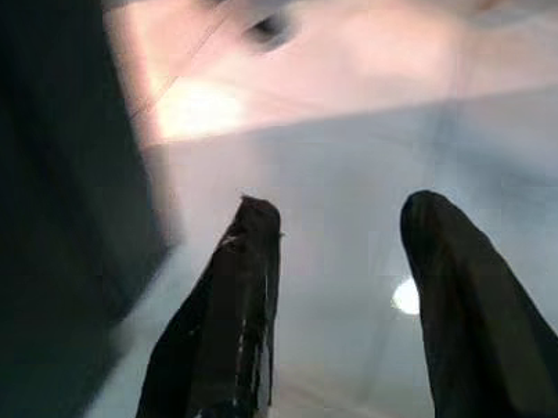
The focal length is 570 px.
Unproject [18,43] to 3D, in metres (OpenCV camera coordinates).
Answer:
(-0.199, -0.127, 0.424)

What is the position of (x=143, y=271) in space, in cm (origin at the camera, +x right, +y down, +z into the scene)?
(-19.1, 8.9, 81.2)

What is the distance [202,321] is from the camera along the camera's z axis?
73 millimetres

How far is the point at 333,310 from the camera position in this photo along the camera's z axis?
84.0cm

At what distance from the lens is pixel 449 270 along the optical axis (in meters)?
0.08

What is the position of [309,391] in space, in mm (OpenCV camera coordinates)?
(42, 245, 782)

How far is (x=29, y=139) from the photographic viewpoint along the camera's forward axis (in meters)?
0.48

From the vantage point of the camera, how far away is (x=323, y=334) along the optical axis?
2.696ft

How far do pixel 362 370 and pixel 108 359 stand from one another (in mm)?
346

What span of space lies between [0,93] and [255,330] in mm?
422

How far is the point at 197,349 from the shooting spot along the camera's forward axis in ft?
0.23

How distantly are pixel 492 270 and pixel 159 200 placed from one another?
739 millimetres

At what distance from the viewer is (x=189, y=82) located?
3.583 ft

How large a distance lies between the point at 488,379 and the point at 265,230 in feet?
0.14

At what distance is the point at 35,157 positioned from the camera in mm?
491

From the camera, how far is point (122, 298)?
30.68 inches
